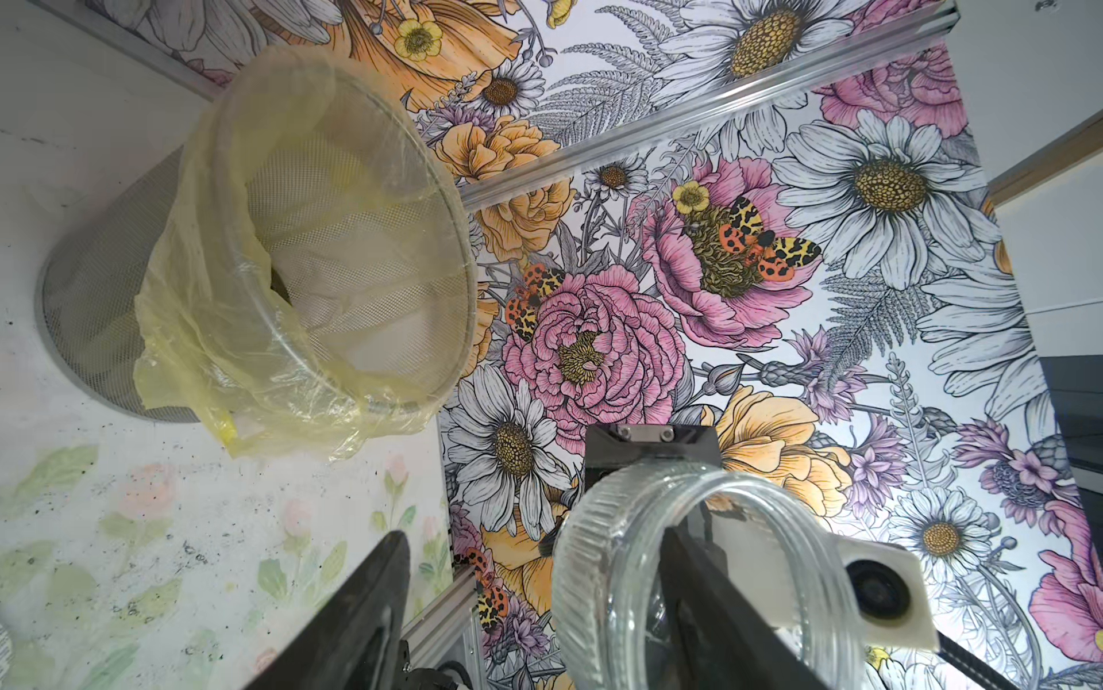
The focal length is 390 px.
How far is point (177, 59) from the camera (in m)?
0.460
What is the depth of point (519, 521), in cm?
78.8
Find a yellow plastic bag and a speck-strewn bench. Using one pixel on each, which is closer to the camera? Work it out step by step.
Yellow plastic bag: pixel (197, 334), depth ≈ 19.6 cm
Speck-strewn bench: pixel (119, 508), depth ≈ 34.1 cm
Comparison: 19.6 < 34.1
Closer to the camera: yellow plastic bag
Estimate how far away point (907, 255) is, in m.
0.598
